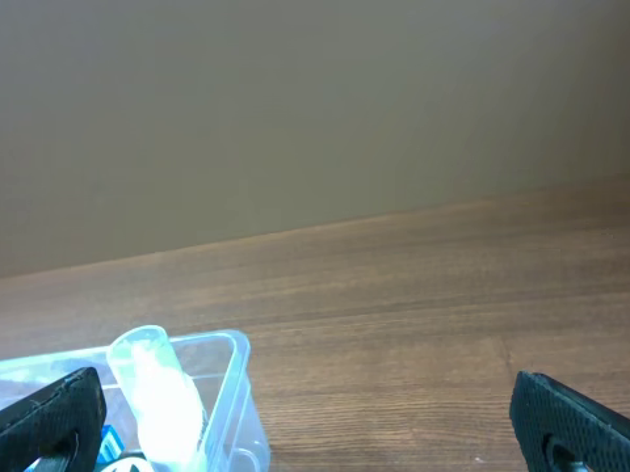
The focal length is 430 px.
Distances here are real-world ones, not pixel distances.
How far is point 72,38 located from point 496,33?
0.524 meters

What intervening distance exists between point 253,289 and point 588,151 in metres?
0.457

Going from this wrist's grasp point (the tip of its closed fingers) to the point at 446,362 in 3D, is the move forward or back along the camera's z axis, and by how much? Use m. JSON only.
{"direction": "forward", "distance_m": 0.244}

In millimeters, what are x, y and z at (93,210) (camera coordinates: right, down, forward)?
(-350, -41, 675)

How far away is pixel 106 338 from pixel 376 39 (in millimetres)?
471

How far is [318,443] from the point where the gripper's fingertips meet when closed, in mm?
233

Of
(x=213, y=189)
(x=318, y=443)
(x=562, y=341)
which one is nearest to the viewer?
(x=318, y=443)

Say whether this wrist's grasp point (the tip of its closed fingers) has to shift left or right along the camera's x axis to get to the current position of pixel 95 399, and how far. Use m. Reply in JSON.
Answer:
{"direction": "left", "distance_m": 0.048}

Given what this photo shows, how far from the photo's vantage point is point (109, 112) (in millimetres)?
590

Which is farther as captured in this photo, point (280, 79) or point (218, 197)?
point (218, 197)

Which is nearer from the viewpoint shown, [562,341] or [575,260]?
[562,341]

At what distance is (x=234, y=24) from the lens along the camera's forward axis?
514mm

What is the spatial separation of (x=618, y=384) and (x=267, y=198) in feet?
1.525

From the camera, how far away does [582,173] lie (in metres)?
0.551

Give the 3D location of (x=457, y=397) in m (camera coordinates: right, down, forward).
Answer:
(0.103, 0.118, 0.307)

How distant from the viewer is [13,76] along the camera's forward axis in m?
0.581

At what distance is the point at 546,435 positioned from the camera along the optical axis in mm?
83

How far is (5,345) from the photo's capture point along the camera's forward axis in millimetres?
533

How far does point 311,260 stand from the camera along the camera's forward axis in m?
0.547

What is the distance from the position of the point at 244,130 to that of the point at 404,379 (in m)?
0.391

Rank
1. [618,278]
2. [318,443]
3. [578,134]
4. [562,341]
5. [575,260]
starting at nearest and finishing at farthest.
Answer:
[318,443], [562,341], [618,278], [575,260], [578,134]

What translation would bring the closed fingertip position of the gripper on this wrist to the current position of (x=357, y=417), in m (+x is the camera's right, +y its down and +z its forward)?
(0.031, 0.099, 0.217)

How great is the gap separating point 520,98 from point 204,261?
0.472 metres

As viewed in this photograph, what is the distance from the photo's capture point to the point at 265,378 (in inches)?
14.64

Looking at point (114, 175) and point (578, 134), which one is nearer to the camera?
point (578, 134)

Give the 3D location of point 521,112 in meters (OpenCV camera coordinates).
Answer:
(0.256, -0.154, 0.522)

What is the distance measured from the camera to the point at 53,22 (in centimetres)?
53.8
